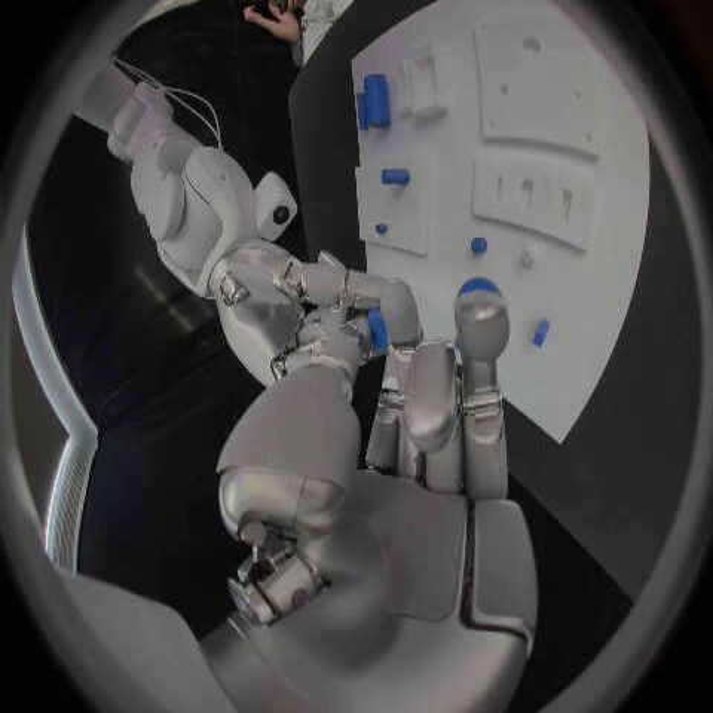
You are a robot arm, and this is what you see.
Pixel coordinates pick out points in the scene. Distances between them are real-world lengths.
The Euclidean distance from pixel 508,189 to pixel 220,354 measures 113.0 centimeters.
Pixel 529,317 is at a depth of 16.1 centimeters.
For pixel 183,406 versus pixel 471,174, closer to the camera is pixel 471,174.
